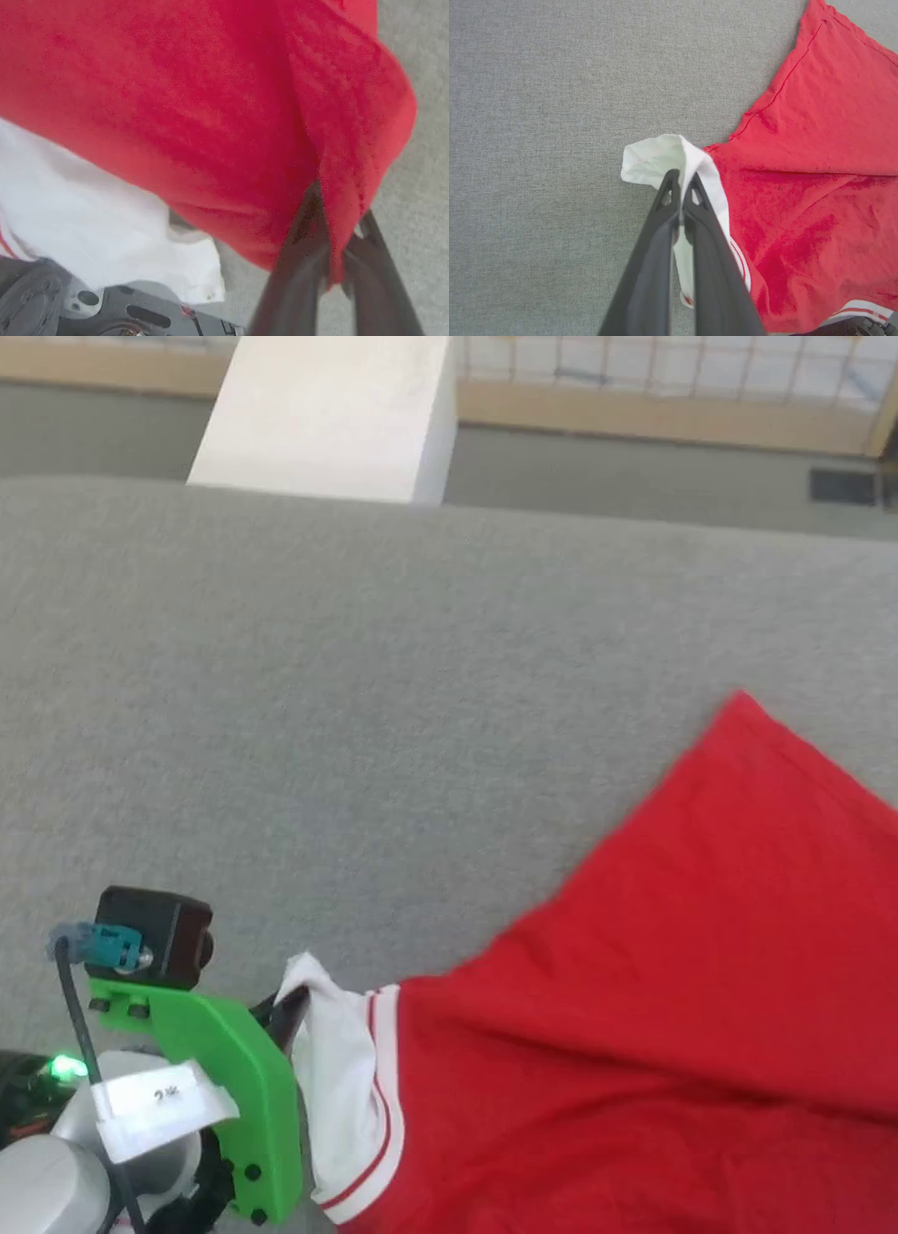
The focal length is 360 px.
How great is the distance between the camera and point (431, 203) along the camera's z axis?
0.412ft

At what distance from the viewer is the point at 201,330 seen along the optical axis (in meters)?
0.515

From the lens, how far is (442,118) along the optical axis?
0.108 meters

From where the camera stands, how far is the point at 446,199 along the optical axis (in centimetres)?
12.3

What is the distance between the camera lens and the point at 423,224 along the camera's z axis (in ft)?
0.427

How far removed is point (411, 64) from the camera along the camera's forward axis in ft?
0.339

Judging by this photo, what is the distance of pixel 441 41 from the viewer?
98mm

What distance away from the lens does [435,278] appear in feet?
0.455
